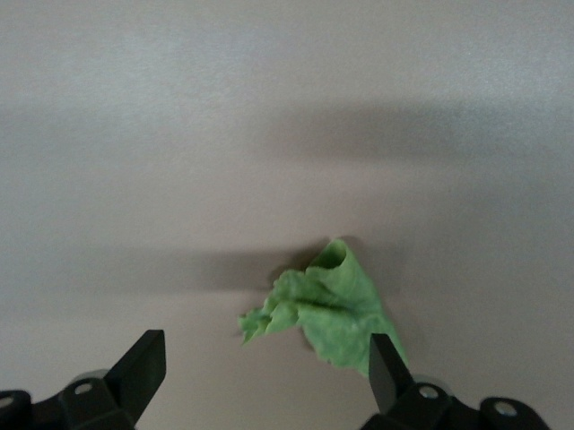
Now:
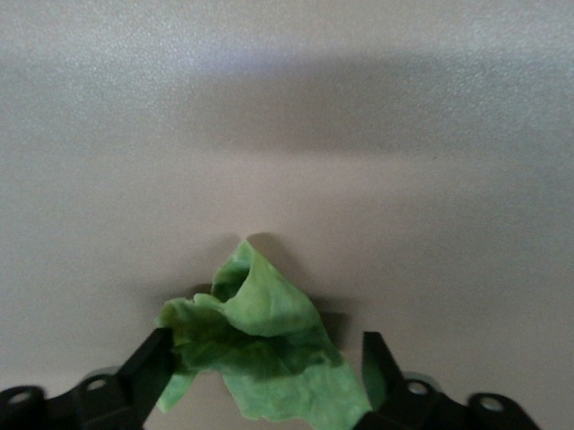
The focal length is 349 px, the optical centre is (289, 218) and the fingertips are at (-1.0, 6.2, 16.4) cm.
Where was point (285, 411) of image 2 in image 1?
[345, 359]
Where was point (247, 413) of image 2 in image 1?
[321, 355]
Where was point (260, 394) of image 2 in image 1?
[333, 341]
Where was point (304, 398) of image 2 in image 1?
[360, 349]
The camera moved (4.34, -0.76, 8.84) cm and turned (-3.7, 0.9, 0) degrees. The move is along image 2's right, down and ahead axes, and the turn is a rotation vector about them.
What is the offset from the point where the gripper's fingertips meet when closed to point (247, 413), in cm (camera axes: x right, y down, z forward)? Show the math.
In image 1: (321, 355)
Lens distortion: small
Corrected for the turn = (321, 355) rotated by (3.7, -0.9, 0) degrees = (315, 329)
Disparity in y = 329 - 413 = -84 px
Pixels from centre = 329 - 218 = 111 px
Depth = (focal length × move down - pixels from centre × move ahead) / disparity = (349 × (-0.76) - 111 × 8.84) / (-84) = (-265.24 - 981.24) / (-84) = -1246.48 / (-84) = 14.8 cm
Right of the camera = (x - centre x) × depth / focal length = (247 - 289) × 14.8 / 349 = -1.8 cm
Down from the camera = (y - centre y) × depth / focal length = (413 - 218) × 14.8 / 349 = 8.3 cm
Offset = (right, down, depth) - fingertips = (-1.8, 8.3, 14.8) - (-1.0, 6.2, 16.4) = (-0.8, 2.1, -1.6) cm
Would the fingertips close on that exact spot? no
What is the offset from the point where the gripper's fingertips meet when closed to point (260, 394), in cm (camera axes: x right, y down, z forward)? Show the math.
In image 1: (333, 341)
Lens distortion: small
Corrected for the turn = (333, 341) rotated by (3.7, -0.9, 0) degrees = (327, 316)
Disparity in y = 316 - 394 = -78 px
Pixels from centre = 316 - 218 = 98 px
Depth = (focal length × move down - pixels from centre × move ahead) / disparity = (349 × (-0.76) - 98 × 8.84) / (-78) = (-265.24 - 866.32) / (-78) = -1131.56 / (-78) = 14.5 cm
Right of the camera = (x - centre x) × depth / focal length = (260 - 289) × 14.5 / 349 = -1.2 cm
Down from the camera = (y - centre y) × depth / focal length = (394 - 218) × 14.5 / 349 = 7.3 cm
Offset = (right, down, depth) - fingertips = (-1.2, 7.3, 14.5) - (-1.0, 6.2, 16.4) = (-0.2, 1.1, -1.9) cm
Would the fingertips close on that exact spot? yes
